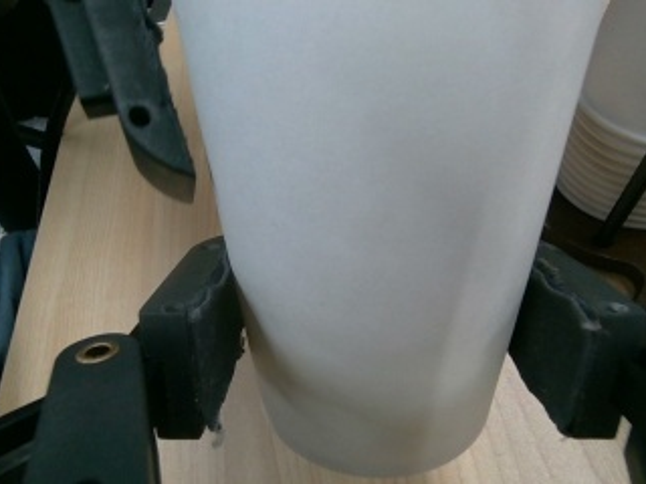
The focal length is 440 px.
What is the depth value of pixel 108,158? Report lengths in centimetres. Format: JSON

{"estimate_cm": 31.3}

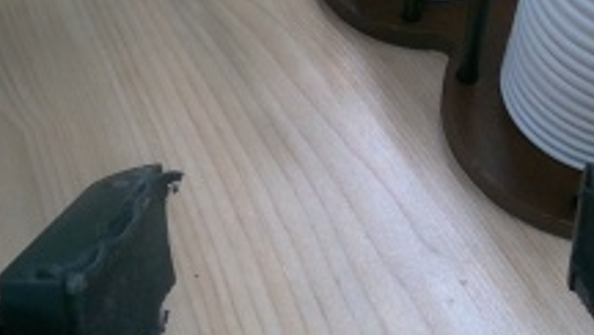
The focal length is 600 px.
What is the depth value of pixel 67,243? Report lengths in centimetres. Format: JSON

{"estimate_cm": 7.5}

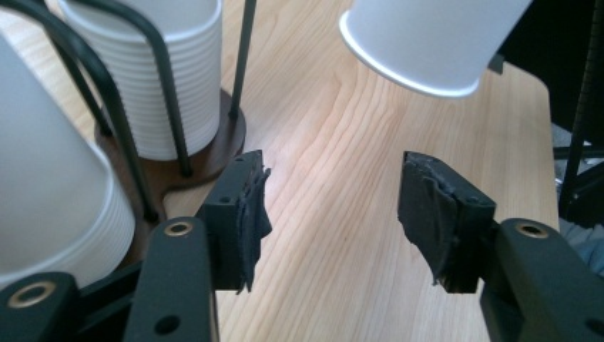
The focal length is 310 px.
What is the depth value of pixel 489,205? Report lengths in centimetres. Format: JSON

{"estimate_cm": 7.3}

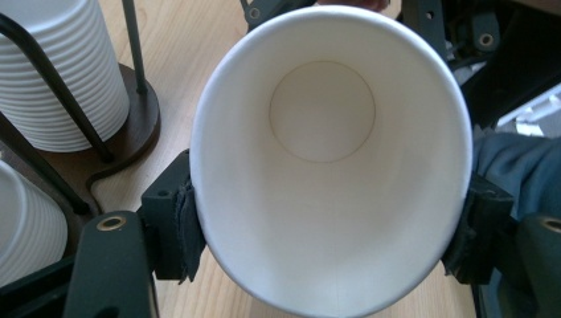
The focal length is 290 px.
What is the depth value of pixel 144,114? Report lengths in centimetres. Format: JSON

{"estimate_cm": 22.4}

